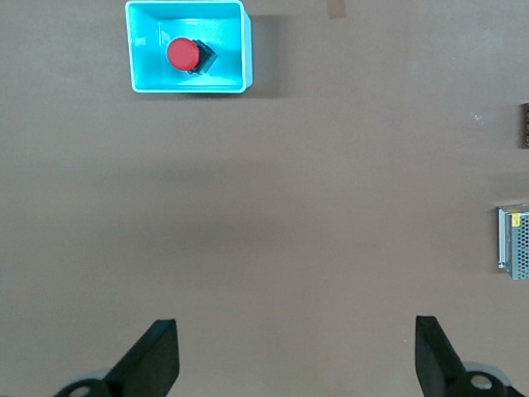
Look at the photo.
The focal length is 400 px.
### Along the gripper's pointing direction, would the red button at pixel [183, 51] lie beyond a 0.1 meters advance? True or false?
true

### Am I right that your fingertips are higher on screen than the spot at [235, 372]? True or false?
true

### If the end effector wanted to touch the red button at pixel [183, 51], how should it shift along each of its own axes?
left: 0.159 meters, up: 0.181 meters and forward: 0.332 meters

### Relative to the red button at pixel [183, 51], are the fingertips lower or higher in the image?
lower

